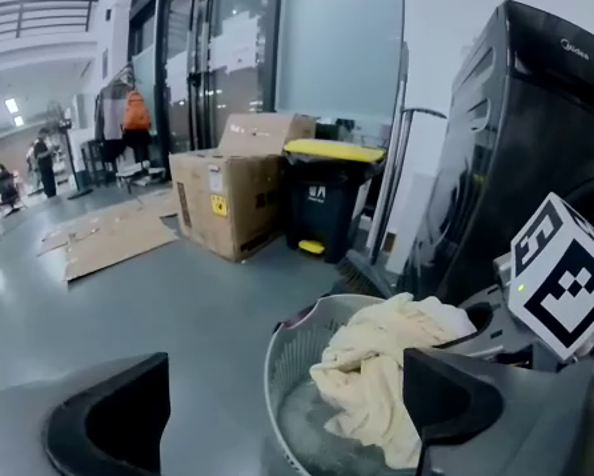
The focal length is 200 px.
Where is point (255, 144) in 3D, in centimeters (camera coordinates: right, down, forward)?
(-22.4, -51.4, 104.9)

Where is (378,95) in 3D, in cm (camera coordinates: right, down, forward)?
(52.8, -91.9, 112.6)

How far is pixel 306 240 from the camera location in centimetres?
105.4

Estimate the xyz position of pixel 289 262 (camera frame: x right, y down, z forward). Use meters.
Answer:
(-0.036, 0.118, 0.988)

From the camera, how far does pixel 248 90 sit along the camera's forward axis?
1.470m

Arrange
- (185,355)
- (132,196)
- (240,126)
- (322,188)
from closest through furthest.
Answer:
(185,355) → (322,188) → (240,126) → (132,196)

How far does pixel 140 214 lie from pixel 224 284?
1.186 metres

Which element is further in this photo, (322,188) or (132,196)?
(132,196)

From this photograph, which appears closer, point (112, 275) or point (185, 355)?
point (185, 355)

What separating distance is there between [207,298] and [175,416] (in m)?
0.435

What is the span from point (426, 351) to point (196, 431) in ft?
1.766

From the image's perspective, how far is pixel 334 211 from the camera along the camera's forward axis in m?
0.886

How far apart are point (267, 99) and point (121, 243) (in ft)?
4.680

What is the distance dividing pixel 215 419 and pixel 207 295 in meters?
0.457

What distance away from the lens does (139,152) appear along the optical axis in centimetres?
216.4

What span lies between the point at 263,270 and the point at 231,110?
5.115ft

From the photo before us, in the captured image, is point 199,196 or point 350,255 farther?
point 199,196

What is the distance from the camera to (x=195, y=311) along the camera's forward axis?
0.646m

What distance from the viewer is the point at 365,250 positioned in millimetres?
1179

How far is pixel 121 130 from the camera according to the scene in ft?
5.426

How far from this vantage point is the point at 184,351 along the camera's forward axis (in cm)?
50.2

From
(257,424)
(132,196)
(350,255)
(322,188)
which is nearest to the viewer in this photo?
(257,424)

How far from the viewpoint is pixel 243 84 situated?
4.814 ft
